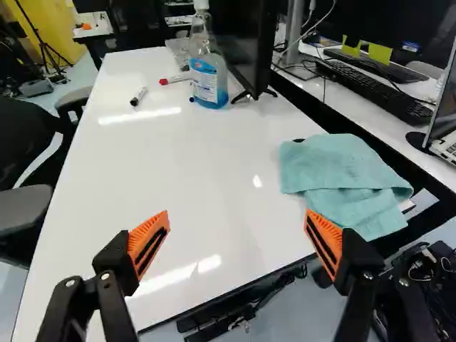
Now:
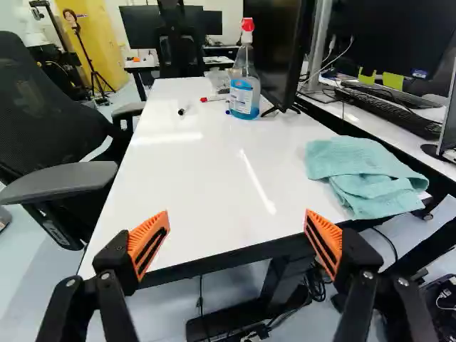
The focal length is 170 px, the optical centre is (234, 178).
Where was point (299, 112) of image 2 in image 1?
[276, 95]
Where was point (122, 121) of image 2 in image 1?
[70, 113]
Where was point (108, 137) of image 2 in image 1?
[57, 134]
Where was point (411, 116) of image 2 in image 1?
[397, 95]
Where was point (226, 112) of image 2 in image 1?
[190, 99]
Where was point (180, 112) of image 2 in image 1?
[133, 103]
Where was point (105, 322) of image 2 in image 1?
on the gripper
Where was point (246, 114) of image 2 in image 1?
[212, 102]
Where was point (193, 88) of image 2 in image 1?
[151, 65]
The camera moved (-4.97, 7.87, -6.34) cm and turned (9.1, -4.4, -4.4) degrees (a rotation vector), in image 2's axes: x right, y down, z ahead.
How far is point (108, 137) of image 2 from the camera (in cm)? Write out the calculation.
Same point in image 1: (57, 134)
Lens distortion: too large to triangulate
Depth ≈ 76.1 cm
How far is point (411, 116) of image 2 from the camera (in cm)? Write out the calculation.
Same point in image 1: (397, 95)
Lens distortion: too large to triangulate
Depth ≈ 55.0 cm
